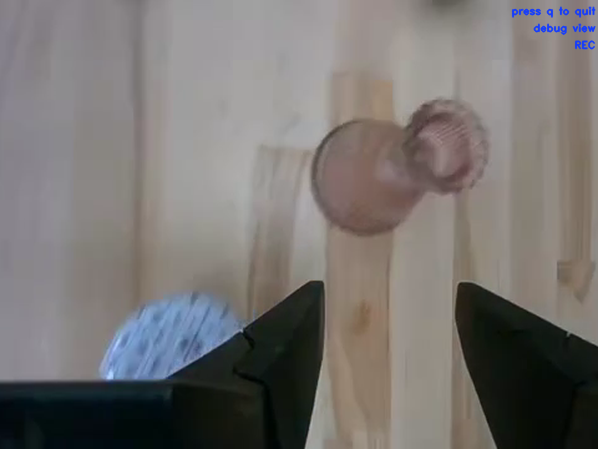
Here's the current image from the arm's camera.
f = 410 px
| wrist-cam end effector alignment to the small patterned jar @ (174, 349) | Left: 3 in, down: 2 in. |
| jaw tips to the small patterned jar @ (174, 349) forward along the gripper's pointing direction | 2 in. |
